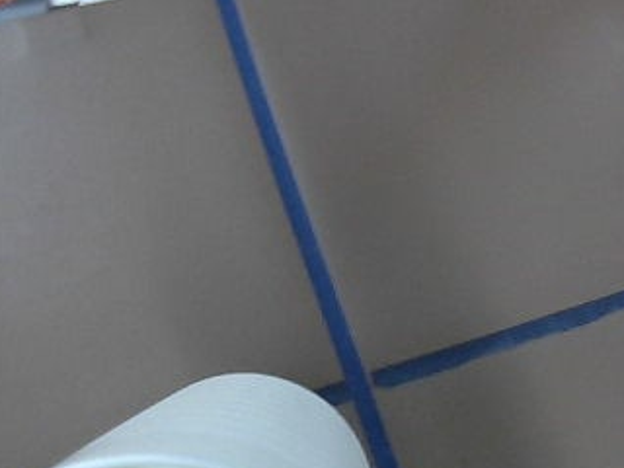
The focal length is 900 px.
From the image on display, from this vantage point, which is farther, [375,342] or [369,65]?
[369,65]

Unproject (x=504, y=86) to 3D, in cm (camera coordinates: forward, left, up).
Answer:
(49.3, -10.3, 7.9)

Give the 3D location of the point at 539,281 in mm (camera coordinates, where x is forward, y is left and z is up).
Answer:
(446, -113, -24)

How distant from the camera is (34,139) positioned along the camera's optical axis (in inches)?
18.10

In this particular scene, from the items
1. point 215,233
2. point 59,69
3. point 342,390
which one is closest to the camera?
point 342,390

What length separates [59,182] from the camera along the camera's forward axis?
0.451 m

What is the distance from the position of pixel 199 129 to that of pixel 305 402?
0.284 m

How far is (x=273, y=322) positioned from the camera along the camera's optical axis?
42.7 centimetres

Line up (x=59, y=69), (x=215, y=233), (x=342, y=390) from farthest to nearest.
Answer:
(x=59, y=69), (x=215, y=233), (x=342, y=390)

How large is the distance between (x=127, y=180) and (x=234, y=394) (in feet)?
0.890

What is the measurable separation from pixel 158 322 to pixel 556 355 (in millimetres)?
190

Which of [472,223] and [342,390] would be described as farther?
[472,223]

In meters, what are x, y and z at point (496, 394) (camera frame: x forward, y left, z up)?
(0.418, -0.087, -0.076)

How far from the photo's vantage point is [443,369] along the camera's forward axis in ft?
1.386

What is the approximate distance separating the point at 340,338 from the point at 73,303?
0.126m

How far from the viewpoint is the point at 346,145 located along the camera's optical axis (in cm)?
47.1

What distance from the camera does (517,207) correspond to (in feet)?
1.519

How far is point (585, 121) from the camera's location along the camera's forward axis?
1.601 ft

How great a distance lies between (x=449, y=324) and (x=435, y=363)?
0.070ft

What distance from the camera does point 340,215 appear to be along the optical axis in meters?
0.454

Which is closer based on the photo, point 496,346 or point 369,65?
point 496,346

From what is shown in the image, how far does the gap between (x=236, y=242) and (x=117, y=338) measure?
7.3 centimetres

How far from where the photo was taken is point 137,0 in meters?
0.500
